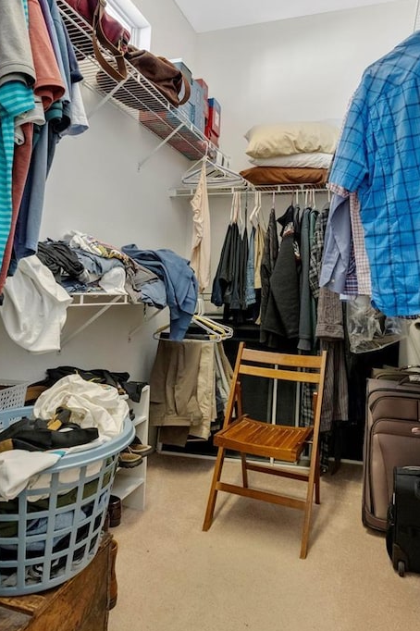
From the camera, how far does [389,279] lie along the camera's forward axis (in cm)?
128

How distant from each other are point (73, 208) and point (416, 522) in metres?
1.96

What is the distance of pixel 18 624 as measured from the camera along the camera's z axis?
831 mm

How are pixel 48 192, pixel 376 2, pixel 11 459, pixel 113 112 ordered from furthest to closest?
1. pixel 376 2
2. pixel 113 112
3. pixel 48 192
4. pixel 11 459

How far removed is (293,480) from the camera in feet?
8.21

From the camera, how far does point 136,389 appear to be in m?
1.99

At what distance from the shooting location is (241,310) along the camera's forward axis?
2887mm

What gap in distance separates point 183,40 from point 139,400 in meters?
2.73

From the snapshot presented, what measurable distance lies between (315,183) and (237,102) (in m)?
1.08

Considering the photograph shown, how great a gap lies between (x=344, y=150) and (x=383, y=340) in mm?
1440

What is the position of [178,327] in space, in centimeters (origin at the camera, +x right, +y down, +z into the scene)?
(-17, 7, 221)

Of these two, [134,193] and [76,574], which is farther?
[134,193]

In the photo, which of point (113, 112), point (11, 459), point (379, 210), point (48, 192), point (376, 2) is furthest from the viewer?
point (376, 2)

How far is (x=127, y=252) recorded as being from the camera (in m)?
2.21

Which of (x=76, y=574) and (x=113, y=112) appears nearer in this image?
(x=76, y=574)

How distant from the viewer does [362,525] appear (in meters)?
2.04

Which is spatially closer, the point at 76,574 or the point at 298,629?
the point at 76,574

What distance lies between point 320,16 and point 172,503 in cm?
348

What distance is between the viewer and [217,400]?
2.61m

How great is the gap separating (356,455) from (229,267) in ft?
4.91

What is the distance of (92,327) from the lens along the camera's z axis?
85.0 inches

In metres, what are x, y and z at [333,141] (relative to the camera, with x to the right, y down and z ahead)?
(0.80, -1.12, 2.87)

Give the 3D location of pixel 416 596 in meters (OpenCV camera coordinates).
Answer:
(0.76, 1.03, 1.53)
